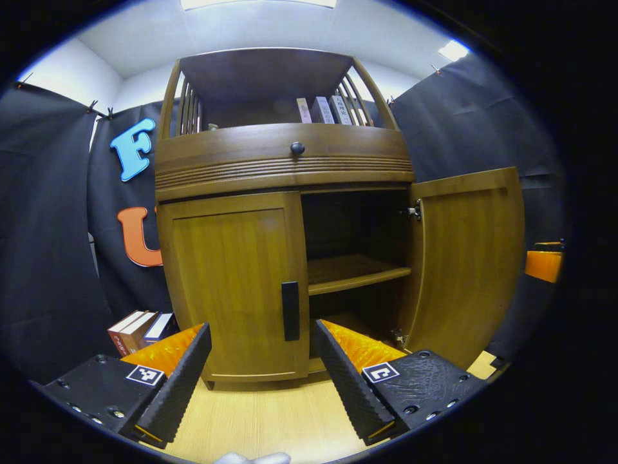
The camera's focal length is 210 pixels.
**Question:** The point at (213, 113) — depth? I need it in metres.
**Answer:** 0.634 m.

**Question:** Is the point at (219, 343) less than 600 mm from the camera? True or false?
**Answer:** True.

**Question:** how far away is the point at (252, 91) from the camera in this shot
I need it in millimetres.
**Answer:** 596 mm.

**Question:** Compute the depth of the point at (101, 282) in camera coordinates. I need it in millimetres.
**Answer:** 567 mm.

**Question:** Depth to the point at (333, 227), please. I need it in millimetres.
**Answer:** 772 mm.

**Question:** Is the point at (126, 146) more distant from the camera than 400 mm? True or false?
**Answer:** True.

